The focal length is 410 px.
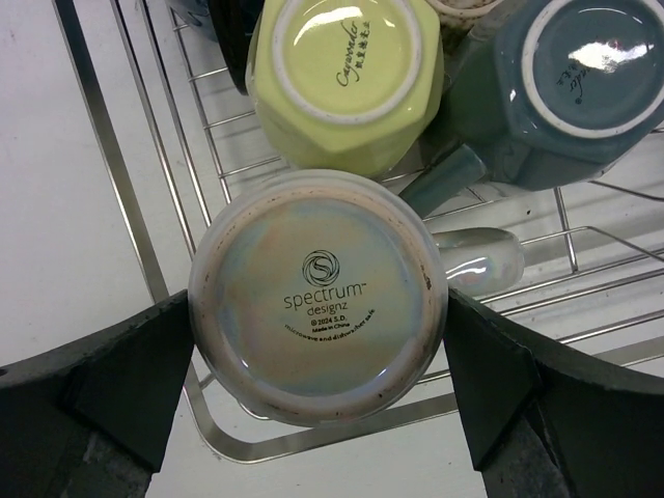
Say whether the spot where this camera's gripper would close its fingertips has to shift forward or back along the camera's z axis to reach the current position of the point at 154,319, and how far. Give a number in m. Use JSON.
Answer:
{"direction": "back", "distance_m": 0.032}

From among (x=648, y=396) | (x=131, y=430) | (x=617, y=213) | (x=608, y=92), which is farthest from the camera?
(x=617, y=213)

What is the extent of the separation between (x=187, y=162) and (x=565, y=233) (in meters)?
0.258

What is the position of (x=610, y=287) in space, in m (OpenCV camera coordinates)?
(0.187, 0.024, 0.274)

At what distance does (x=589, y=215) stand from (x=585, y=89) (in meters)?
0.168

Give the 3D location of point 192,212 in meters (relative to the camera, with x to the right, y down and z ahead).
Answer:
(-0.099, -0.027, 0.273)

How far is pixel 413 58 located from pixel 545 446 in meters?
0.117

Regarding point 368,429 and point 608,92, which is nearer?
point 608,92

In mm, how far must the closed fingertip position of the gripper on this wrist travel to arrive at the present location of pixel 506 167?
91

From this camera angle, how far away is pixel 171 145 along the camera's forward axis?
0.269 meters

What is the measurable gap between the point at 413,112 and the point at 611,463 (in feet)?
0.368

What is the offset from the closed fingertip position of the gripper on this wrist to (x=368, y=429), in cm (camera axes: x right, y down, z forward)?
(3.0, 10.1, 13.8)

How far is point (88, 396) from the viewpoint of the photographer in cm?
8.4

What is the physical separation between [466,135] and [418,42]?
0.135 feet

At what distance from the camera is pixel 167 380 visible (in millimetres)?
124

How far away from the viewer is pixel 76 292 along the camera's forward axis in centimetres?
28.0

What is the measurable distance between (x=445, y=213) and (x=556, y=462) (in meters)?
0.207

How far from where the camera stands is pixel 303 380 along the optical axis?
13.4cm

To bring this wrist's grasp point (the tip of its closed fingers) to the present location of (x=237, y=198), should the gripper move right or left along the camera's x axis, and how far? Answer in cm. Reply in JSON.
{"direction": "left", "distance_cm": 2.5}

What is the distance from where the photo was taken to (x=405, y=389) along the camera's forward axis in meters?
0.137

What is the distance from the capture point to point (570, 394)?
0.069 m

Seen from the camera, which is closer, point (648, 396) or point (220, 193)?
point (648, 396)

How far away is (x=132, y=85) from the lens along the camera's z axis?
0.266m

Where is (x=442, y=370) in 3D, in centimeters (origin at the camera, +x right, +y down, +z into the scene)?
(7.3, 8.3, 28.2)

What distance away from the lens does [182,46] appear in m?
0.260

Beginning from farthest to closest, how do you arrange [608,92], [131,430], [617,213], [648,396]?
[617,213]
[608,92]
[131,430]
[648,396]

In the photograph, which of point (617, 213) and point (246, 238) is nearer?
point (246, 238)
